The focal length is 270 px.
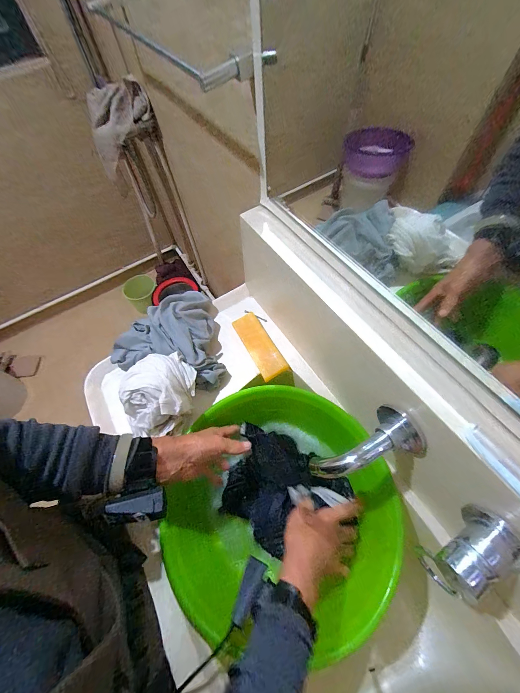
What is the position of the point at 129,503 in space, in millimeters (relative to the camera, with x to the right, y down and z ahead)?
(-163, 195, 340)

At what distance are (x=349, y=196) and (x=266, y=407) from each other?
5.727 ft

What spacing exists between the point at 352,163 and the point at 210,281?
1.136 metres

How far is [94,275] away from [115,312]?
0.792ft

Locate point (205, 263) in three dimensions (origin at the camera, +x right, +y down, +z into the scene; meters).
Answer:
(-0.369, -0.557, 1.836)

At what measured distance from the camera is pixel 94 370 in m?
0.550

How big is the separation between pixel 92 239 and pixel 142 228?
269mm

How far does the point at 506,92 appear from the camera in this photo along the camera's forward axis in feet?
3.395

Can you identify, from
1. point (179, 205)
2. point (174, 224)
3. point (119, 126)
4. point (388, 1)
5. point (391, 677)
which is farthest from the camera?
point (174, 224)

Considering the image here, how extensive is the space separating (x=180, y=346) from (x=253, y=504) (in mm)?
340

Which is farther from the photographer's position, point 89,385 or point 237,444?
point 89,385

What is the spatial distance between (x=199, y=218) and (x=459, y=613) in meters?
1.608

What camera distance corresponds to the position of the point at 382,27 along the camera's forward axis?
100.3 cm

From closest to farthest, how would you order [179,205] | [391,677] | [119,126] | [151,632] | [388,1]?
[151,632]
[391,677]
[119,126]
[388,1]
[179,205]

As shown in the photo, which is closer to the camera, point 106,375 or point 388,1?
point 106,375

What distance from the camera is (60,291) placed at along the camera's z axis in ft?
4.988

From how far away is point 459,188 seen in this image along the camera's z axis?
1374mm

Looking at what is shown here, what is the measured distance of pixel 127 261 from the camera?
168.3 cm

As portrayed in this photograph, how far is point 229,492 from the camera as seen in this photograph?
540 mm

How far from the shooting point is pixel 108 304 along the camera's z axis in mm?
1627

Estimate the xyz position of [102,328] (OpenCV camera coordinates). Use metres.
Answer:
(-0.942, -0.109, 1.630)

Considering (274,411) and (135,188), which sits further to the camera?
(135,188)

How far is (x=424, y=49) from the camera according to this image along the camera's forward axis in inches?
43.30
